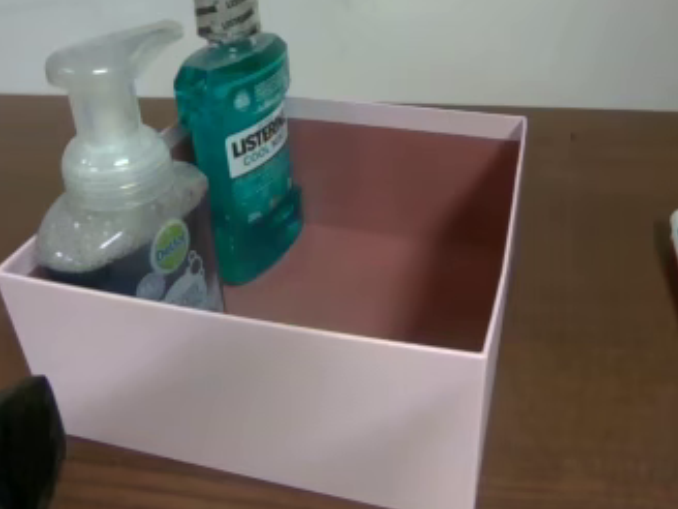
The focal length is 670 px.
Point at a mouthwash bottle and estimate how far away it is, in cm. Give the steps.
Position in the image: (230, 85)
Edges: (186, 128), (283, 118)
Size in pixels = √((283 − 186)² + (128 − 118)²) = 98 px
True size ≈ 5.3 cm
Depth = focal length × true size / size in pixels = 670 × 5.3 / 98 = 36.2 cm
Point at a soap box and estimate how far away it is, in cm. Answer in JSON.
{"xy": [313, 390], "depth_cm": 24.2}
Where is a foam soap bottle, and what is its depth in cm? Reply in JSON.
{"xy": [125, 243], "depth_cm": 26.4}
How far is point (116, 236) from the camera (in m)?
0.263
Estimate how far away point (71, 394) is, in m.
0.280
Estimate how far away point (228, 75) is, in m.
0.336
